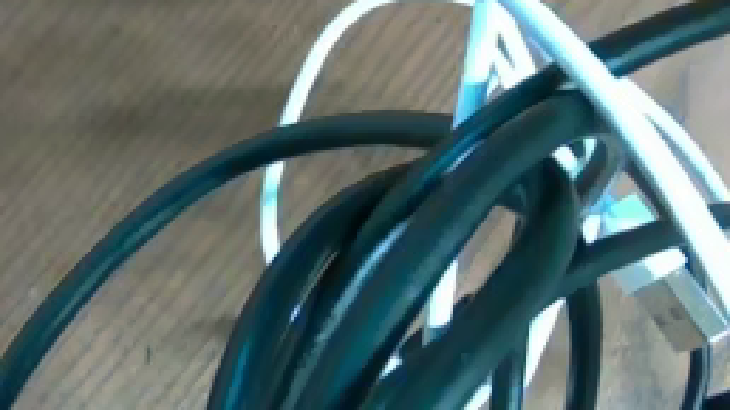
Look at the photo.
Along the camera's viewing axis, pixel <179, 21> is 10.3 inches out.
Along the camera's viewing axis, pixel <434, 52> is 11.3 inches out.
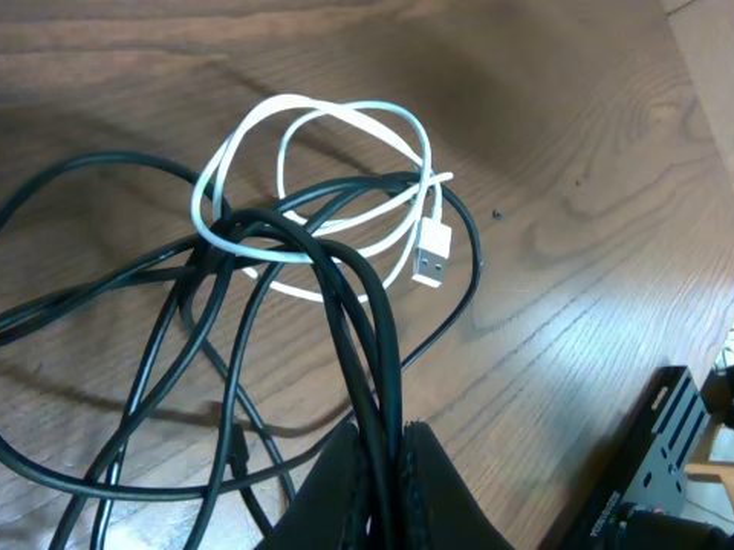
Along the camera's viewing axis, pixel <528, 498> is 13.5 inches out.
Along the camera's viewing axis, pixel <679, 405> is 17.7 inches out.
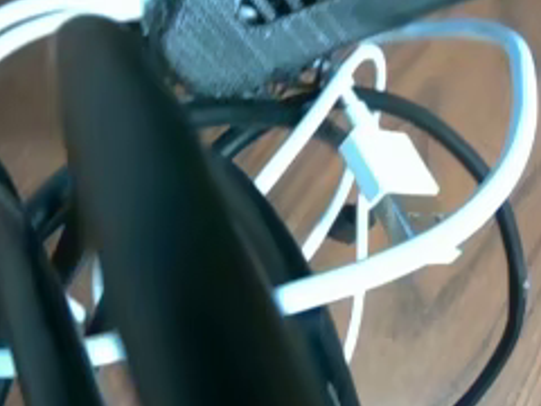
Along the camera's viewing axis, pixel <192, 77> is 5.1 inches out.
Along the camera's viewing axis, pixel <55, 159> is 11.6 inches out.
